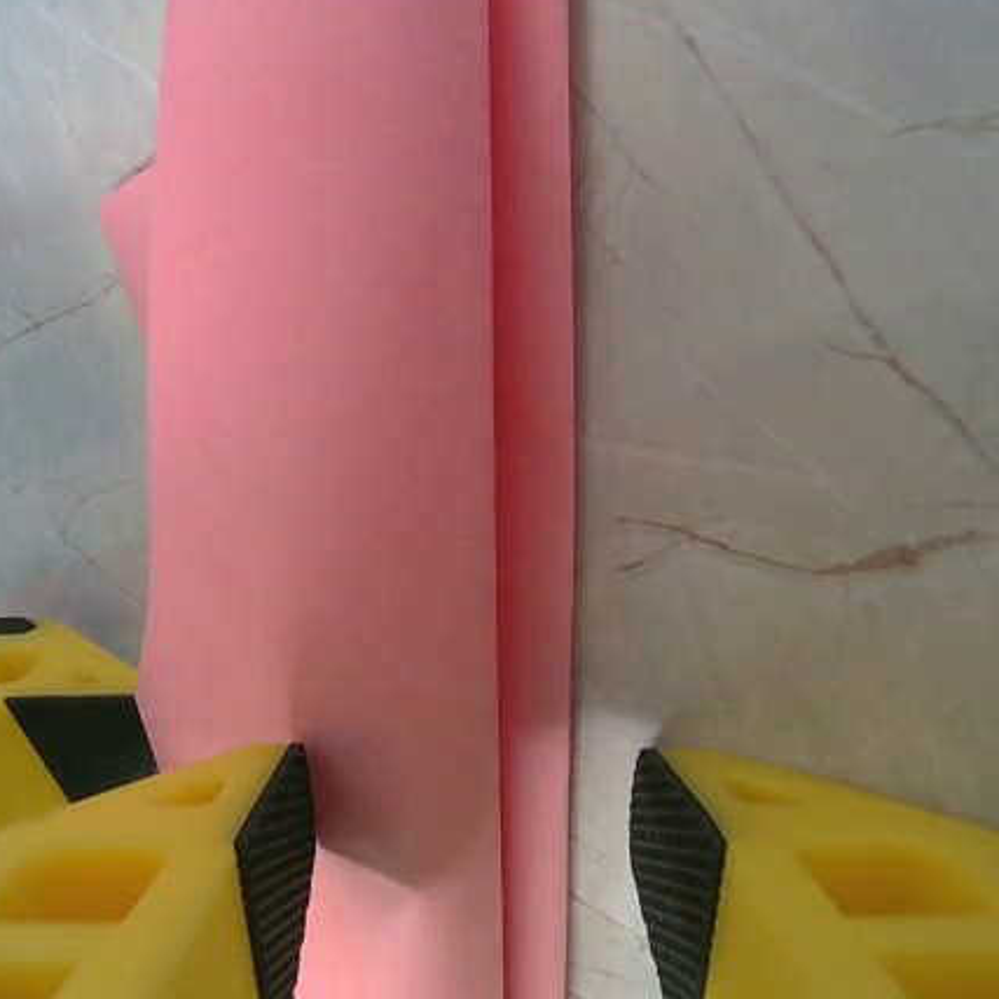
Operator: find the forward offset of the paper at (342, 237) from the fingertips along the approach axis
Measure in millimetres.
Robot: ~13 millimetres
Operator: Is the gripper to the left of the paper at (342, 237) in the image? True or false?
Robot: false
